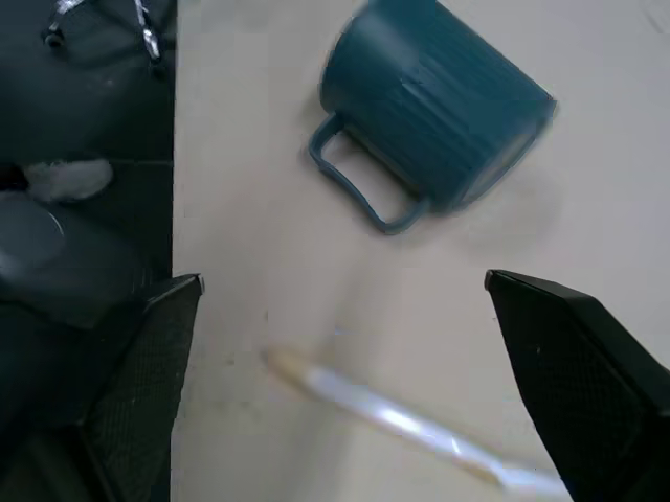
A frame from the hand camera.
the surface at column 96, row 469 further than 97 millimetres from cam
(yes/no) No
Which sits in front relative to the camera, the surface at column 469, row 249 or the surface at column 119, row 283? surface at column 469, row 249
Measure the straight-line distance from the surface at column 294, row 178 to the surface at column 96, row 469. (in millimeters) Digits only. 202
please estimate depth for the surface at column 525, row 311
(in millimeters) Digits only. 86
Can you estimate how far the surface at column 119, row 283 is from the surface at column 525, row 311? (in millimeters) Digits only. 386
